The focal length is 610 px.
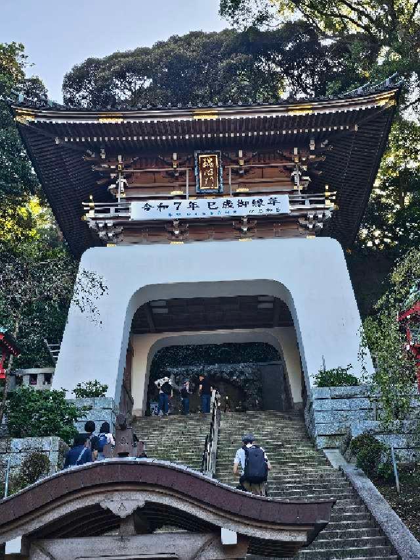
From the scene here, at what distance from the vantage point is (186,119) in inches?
674

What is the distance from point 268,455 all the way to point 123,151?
32.8 ft

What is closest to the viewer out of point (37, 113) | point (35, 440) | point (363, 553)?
point (363, 553)

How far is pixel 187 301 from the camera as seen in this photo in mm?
20609

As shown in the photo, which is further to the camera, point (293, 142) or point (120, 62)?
point (120, 62)

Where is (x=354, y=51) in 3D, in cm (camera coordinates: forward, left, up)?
(3012, -710, 1121)

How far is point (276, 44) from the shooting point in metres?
33.9

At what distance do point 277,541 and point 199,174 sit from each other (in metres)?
13.7

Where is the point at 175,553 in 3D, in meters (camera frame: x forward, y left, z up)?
(5.75, 0.32, -2.56)

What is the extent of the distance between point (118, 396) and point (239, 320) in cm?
742

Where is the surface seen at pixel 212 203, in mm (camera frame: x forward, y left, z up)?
(17578, -66, 2198)

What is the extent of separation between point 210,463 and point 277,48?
27931 millimetres

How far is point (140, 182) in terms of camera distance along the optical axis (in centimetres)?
1883

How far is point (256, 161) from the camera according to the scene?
61.5 feet

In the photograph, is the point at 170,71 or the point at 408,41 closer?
the point at 408,41

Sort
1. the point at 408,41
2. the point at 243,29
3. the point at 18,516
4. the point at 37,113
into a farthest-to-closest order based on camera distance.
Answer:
the point at 243,29, the point at 408,41, the point at 37,113, the point at 18,516

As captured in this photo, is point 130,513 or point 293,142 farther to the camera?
point 293,142

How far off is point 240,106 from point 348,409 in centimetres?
862

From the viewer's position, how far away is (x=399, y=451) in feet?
40.3

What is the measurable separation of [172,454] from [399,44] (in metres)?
22.7

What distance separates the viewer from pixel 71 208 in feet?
66.4

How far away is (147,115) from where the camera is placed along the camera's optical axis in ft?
55.8

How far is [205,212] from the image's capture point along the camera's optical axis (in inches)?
689
